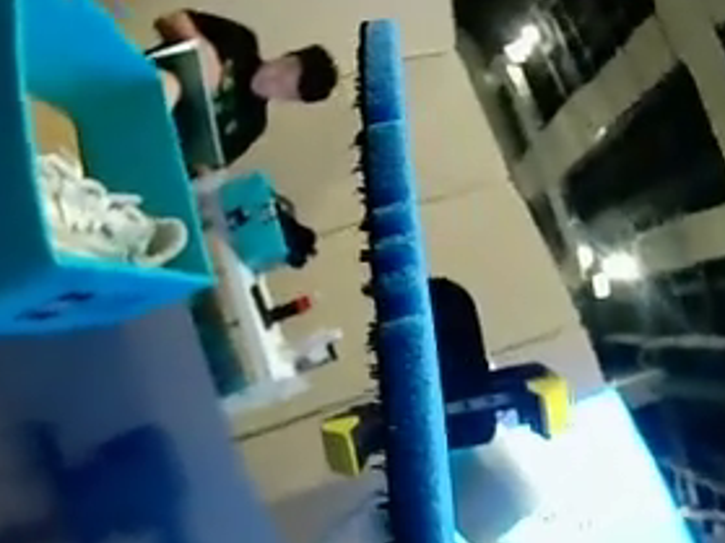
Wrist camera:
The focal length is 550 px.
### Compute the depth of the surface at (32, 528) in camera coordinates. Give it in cm. Number only.
33.9

### What's the distance from my viewpoint to the insole at pixel (404, 419)? Give it in cm. Number only.
6.8

### Which is farther out, the surface at (656, 19) or the shoe at pixel (92, 219)?
surface at (656, 19)

### What's the depth of the surface at (648, 66) in this frame? Give it in cm. Number only.
409.2

### If I'm looking through this camera, how far away is the surface at (419, 157)? Give it in cm. Number only.
256.8

### Need depth of the surface at (53, 42) from the camera. Give it in cm. Number only.
48.4

### Which sits closer to the camera, the surface at (113, 541) or the surface at (92, 76), in this frame?
surface at (113, 541)

### Estimate how far the insole at pixel (404, 419) lies from the shoe at pixel (92, 219) in the physical scene. Give it in cm. Number only.
47.3

